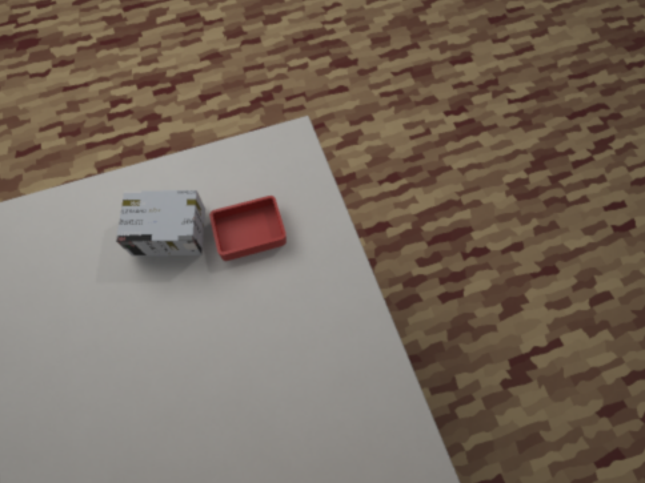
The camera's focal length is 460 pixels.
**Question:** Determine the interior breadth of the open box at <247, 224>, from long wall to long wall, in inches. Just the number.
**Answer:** 3

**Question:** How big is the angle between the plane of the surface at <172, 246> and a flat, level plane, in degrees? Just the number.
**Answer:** 89

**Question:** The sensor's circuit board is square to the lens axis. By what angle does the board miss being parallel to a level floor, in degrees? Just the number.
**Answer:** 20

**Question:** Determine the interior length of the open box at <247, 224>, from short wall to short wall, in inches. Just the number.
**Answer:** 5

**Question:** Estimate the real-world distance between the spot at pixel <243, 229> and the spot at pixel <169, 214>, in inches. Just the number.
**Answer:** 6

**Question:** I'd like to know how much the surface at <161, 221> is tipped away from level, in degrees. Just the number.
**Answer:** 0

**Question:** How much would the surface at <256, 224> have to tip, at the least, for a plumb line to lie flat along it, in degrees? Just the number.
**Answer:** 90

